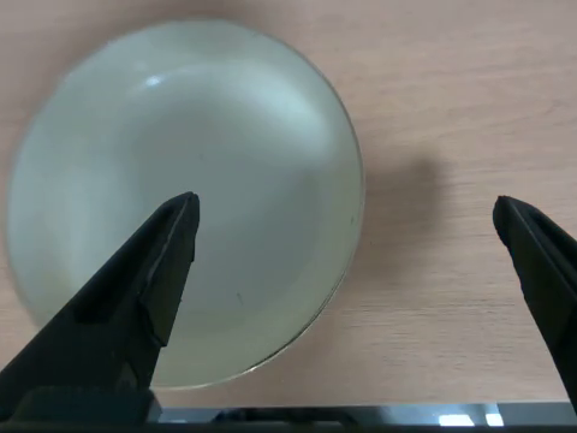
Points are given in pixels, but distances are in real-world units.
[INFO] distance the point at (63,229) to the point at (3,117): 8.8 centimetres.
[INFO] distance the point at (458,111) to the point at (1,114): 25.5 centimetres.
[INFO] distance the point at (63,242) to the point at (340,393): 15.3 centimetres.
